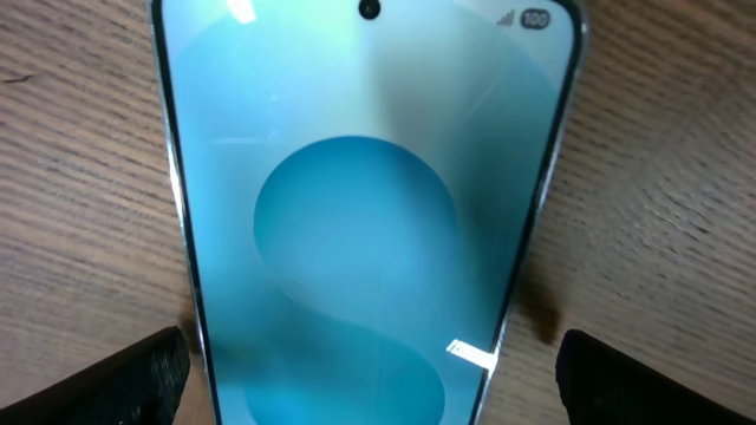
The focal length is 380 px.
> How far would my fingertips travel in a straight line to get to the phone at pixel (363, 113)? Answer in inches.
about 2.3 in
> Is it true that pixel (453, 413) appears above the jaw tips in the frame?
no
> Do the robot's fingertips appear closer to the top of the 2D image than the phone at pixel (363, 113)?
no
